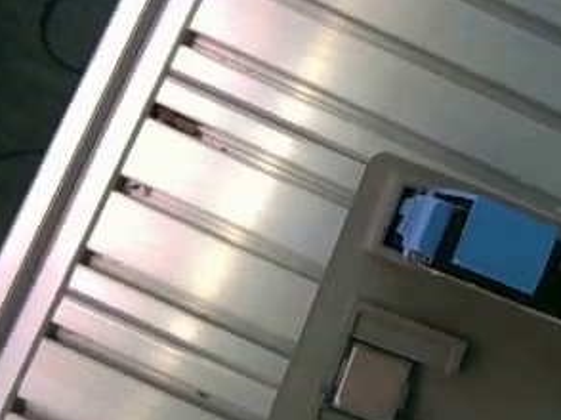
Camera-to-surface at (60, 296) range in metres? Roughly is fine. Answer: 0.40 m.
I need to know if the surface at (560, 134) is closer than 0.2 m to the camera. Answer: No.
depth from camera for the surface at (439, 243)
In metres, please. Roughly is fine. Answer: 0.22 m.
The surface at (560, 296) vs the surface at (498, 308): is the first one nearer the camera? Answer: Yes.
How far away from the viewer does the surface at (371, 375) sit in metres? Roughly is fine. Answer: 0.36 m.
Depth reading at the surface at (163, 378) in metres? Roughly is fine. Answer: 0.39 m.
Checking: how far is the surface at (60, 296) from the surface at (560, 296) in metres? Roughly is fine. Answer: 0.26 m.
